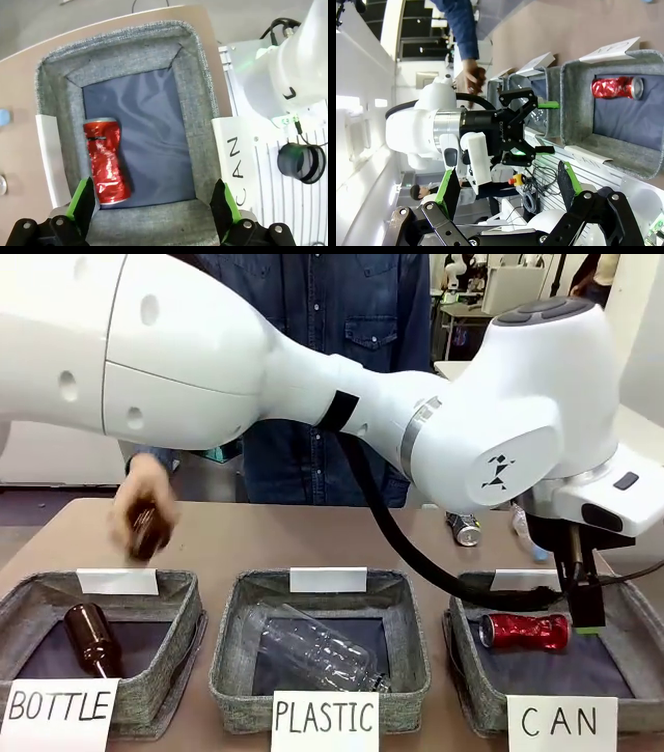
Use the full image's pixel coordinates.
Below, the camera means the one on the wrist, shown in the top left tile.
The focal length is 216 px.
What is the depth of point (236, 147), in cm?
24.7
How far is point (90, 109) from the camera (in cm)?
35.4
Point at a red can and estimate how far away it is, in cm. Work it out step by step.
Pixel: (104, 161)
Edges: (100, 121), (114, 203)
Apparent size = √((114 - 100)² + (203 - 121)²) = 83 px
Real size ≈ 12.2 cm
Depth = focal length × real size / apparent size = 216 × 12.2 / 83 = 31.7 cm
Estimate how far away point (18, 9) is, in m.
1.445
